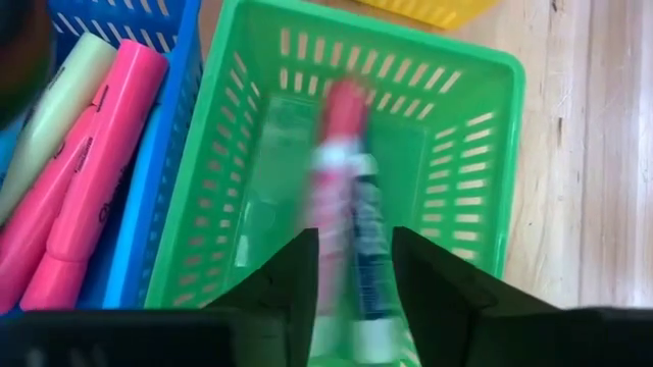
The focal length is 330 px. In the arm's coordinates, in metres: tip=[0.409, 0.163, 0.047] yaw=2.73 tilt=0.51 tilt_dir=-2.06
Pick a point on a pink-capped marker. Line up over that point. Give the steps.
Pink-capped marker: at (23, 238)
Spot straight below the gripper: (348, 242)
Offset right in the picture: about -0.134 m
Offset up in the picture: about 0.003 m
Picture right, in the arm's axes = (cos(yaw), sin(yaw)) = (cos(2.73), sin(2.73)) = (-0.916, 0.400)
Picture up, in the arm's axes = (-sin(yaw), cos(yaw)) = (-0.400, -0.916)
Move = offset right * picture right + offset up * picture up = -0.134 * (-0.916, 0.400) + 0.003 * (-0.400, -0.916) = (0.122, -0.056) m
Goal = tip + move = (0.409, 0.163) + (0.122, -0.056) = (0.531, 0.107) m
Length of the move = sqrt(0.122^2 + (-0.056)^2) = 0.134 m
Lined up before the move (within 0.02 m)? 0.134 >= 0.02, so no
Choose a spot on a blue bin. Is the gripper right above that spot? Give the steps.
Blue bin: at (157, 21)
Spot straight below the gripper: (348, 242)
Offset right in the picture: about -0.080 m
Offset up in the picture: about 0.092 m
Picture right, in the arm's axes = (cos(yaw), sin(yaw)) = (cos(2.73), sin(2.73)) = (-0.916, 0.400)
Picture up, in the arm's axes = (-sin(yaw), cos(yaw)) = (-0.400, -0.916)
Move = offset right * picture right + offset up * picture up = -0.080 * (-0.916, 0.400) + 0.092 * (-0.400, -0.916) = (0.036, -0.116) m
Goal = tip + move = (0.409, 0.163) + (0.036, -0.116) = (0.445, 0.047) m
Length of the move = sqrt(0.036^2 + (-0.116)^2) = 0.121 m
Lined up (within 0.02 m)? 0.121 >= 0.02, so no
